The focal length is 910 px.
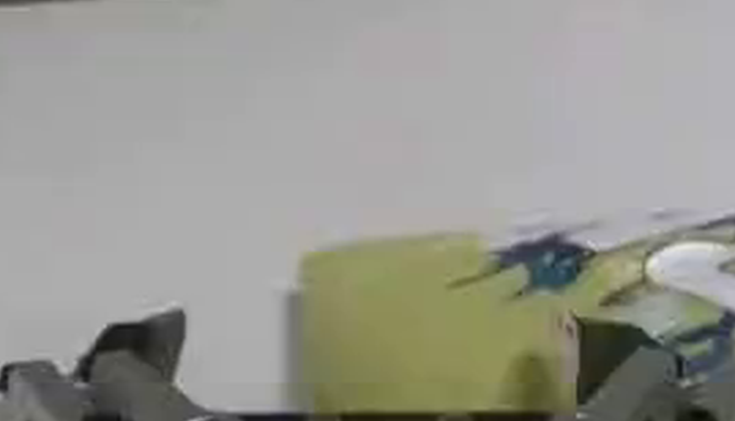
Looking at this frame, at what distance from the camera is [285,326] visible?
29.0 cm

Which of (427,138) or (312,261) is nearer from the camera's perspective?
(312,261)

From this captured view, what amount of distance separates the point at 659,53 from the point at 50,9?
0.369 m

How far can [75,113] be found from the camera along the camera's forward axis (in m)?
0.429

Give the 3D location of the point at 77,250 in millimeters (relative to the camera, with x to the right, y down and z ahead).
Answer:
(-107, 14, 332)

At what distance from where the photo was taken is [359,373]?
25.9 centimetres

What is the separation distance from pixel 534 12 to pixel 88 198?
0.274m

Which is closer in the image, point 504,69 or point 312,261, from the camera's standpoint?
point 312,261

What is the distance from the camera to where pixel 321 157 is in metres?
0.381

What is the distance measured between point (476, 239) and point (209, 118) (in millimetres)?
169

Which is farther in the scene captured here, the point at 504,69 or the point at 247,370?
the point at 504,69

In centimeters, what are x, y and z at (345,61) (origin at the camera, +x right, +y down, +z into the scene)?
(-1.2, -7.8, 46.3)

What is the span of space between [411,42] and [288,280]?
0.209 m

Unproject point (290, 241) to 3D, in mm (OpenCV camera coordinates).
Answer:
(-28, 11, 329)

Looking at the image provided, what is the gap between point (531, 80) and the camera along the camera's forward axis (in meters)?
0.430

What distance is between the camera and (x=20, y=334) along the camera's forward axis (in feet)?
0.960

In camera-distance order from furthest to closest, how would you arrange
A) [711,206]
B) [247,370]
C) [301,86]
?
[301,86], [711,206], [247,370]

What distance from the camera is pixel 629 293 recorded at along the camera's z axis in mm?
278

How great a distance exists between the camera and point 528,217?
0.332m

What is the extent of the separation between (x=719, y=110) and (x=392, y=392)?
0.222m

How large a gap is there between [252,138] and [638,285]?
186mm

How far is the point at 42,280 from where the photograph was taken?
1.038 feet

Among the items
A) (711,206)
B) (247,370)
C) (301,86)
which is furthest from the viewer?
(301,86)
